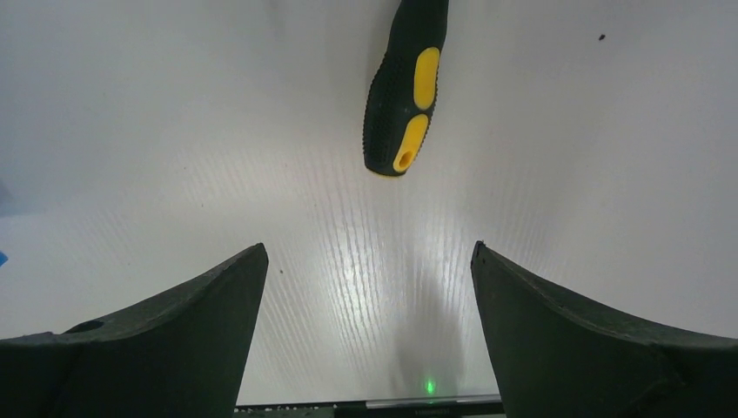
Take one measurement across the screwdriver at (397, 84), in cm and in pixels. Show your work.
Actual span: about 2.8 cm
Edge pixels: (372, 79), (437, 92)
Span in pixels = sqrt((437 - 372)^2 + (92 - 79)^2) = 66 px
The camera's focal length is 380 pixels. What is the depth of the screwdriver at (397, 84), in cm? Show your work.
Depth = focal length * actual span / span in pixels = 380 * 2.8 / 66 = 16.1 cm
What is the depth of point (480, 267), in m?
0.134
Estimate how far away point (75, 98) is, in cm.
17.9
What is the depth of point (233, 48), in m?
0.165
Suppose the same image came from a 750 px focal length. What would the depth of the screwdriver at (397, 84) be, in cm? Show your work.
Depth = focal length * actual span / span in pixels = 750 * 2.8 / 66 = 31.8 cm
